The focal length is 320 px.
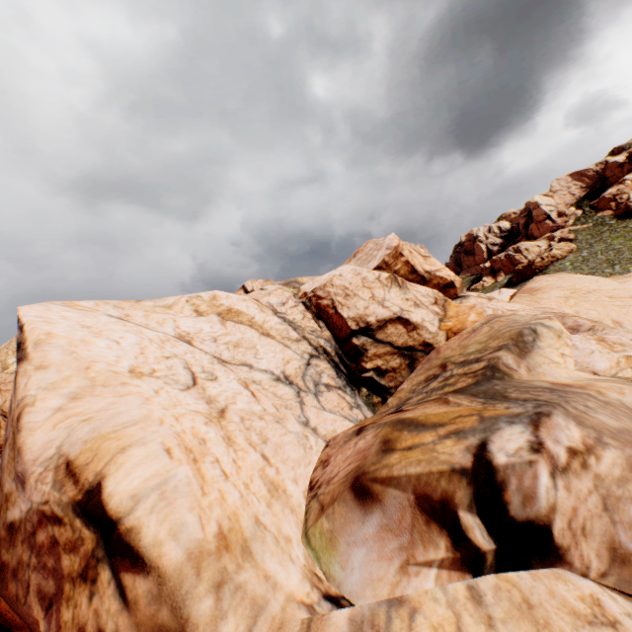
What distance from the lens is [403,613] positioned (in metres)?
4.51

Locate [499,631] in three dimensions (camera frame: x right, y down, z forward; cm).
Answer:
(252, 434, 435)

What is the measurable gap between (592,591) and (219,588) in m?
5.58

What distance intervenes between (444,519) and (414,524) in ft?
1.85

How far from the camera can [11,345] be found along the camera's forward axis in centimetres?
6512

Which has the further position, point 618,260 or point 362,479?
point 618,260

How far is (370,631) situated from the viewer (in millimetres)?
4285

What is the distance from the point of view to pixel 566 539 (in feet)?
16.4

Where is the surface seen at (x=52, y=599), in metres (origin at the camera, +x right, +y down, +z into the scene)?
(-4.52, 4.87, 5.43)

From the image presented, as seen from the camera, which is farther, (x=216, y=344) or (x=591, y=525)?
(x=216, y=344)

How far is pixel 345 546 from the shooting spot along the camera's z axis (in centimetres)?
615

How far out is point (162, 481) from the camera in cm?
562

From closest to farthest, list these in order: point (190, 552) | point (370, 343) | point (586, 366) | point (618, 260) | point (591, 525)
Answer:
point (190, 552)
point (591, 525)
point (586, 366)
point (370, 343)
point (618, 260)

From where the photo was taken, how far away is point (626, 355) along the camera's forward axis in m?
10.8

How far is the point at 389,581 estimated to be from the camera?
5.54 meters

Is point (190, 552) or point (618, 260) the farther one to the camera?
point (618, 260)

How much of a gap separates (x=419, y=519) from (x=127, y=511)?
5039 millimetres

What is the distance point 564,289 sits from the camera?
21.6 metres

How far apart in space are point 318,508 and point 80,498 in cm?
456

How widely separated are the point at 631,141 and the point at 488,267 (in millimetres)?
37367

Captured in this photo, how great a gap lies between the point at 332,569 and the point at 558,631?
11.5 ft

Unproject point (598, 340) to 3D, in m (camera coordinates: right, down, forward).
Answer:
(10.75, 0.92, 12.01)

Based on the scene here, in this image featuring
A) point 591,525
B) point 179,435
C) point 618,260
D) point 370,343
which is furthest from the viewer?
point 618,260
